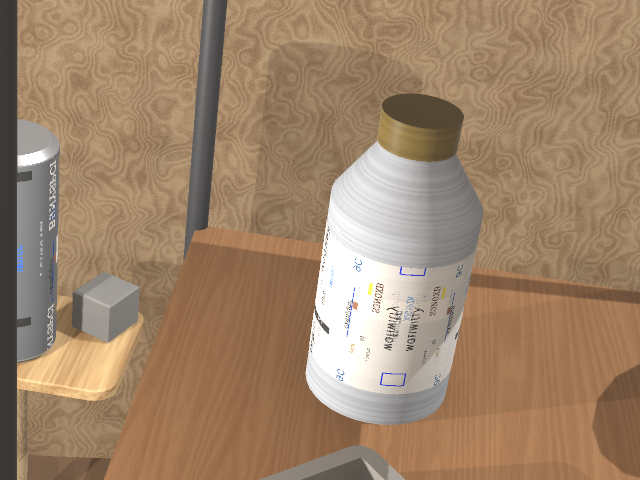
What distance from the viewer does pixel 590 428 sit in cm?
51.4

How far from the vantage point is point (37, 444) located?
1.305 m

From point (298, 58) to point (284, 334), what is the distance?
60.1cm

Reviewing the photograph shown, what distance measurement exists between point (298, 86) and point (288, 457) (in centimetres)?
68.5

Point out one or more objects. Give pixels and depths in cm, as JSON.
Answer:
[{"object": "bottle", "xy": [395, 268], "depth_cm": 46.4}]

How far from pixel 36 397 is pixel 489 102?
0.532m

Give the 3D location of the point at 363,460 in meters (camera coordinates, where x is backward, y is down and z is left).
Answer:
(-0.458, 0.079, -0.016)

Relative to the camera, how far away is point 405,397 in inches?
19.49

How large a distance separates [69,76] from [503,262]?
44.6 centimetres

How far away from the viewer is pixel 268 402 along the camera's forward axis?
0.504 metres

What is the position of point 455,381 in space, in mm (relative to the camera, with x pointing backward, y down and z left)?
(-531, 59, -56)

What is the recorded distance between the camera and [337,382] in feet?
1.632

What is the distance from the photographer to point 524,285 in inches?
23.79

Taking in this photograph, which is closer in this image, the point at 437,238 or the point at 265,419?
the point at 437,238

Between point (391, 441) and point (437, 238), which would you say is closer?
point (437, 238)

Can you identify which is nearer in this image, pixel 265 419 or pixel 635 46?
pixel 265 419

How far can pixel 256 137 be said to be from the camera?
45.22 inches

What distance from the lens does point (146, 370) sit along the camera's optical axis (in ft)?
1.680
